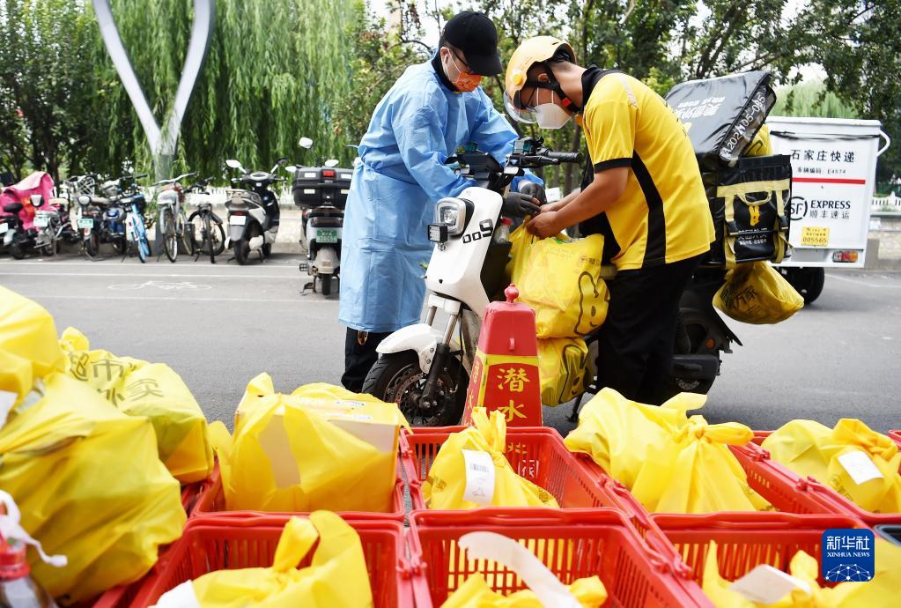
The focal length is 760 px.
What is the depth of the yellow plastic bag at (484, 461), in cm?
179.9
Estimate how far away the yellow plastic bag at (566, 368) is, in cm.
317.0
